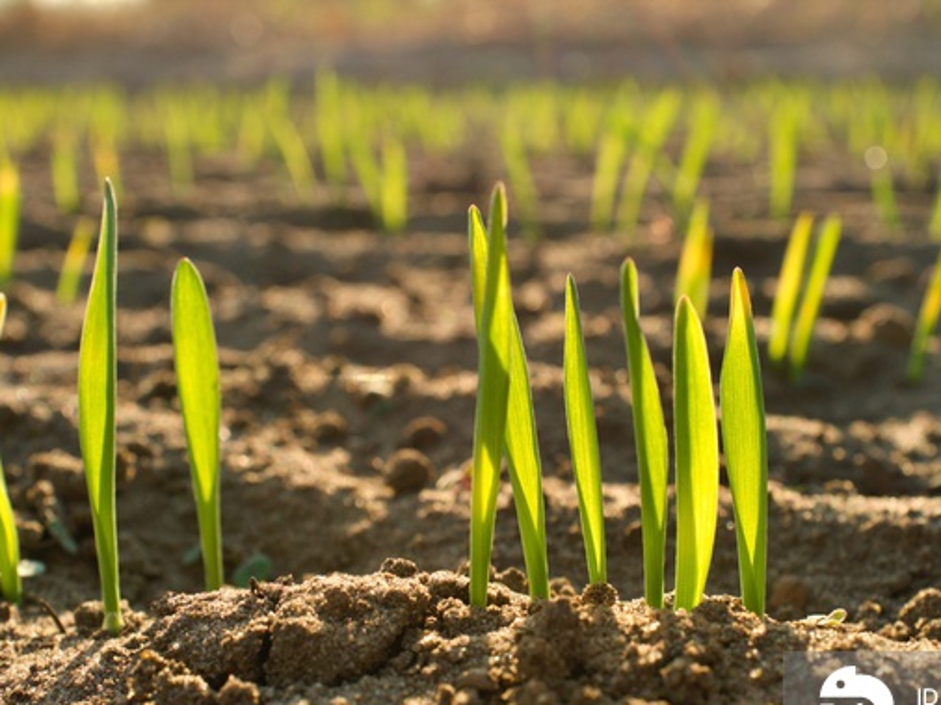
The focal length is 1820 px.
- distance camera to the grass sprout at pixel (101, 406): 364 millimetres
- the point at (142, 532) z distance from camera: 460 millimetres
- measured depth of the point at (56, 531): 447 millimetres
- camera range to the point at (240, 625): 357 millimetres
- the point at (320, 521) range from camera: 457 millimetres
